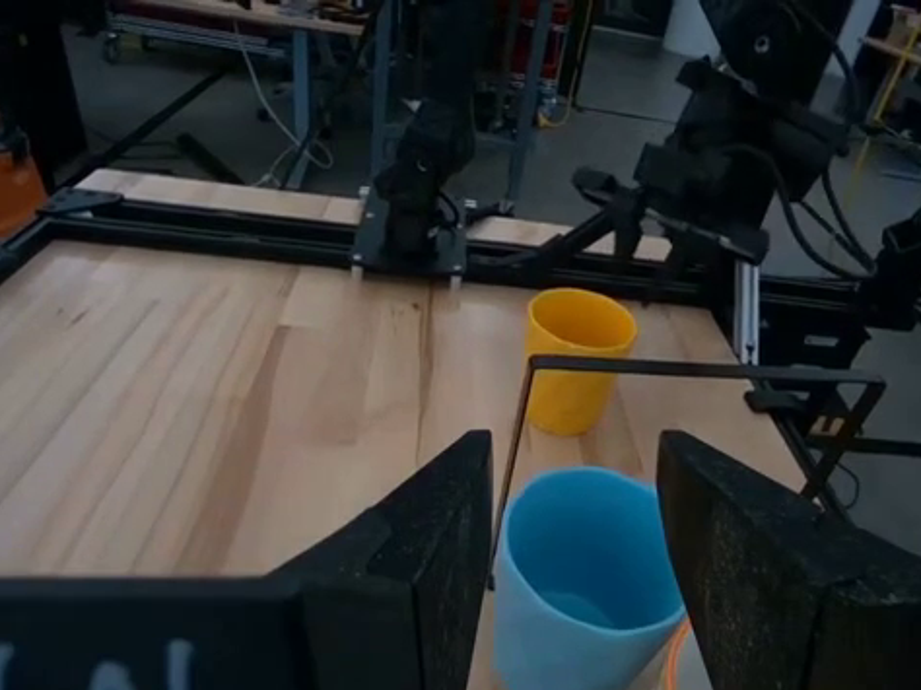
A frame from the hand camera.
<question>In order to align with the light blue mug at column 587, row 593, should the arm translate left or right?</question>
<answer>I'd say right.</answer>
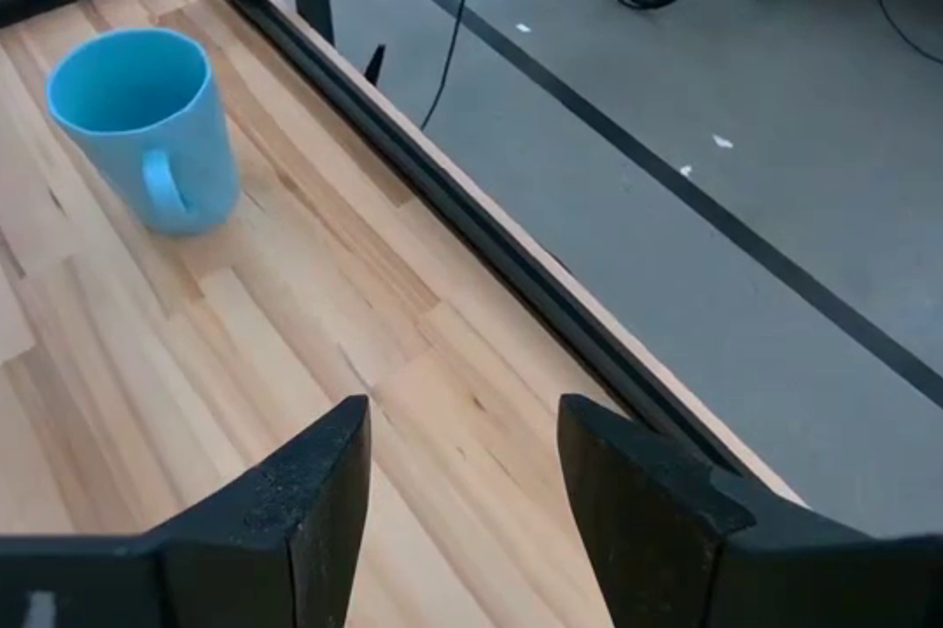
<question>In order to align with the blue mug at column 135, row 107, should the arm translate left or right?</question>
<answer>I'd say left.</answer>
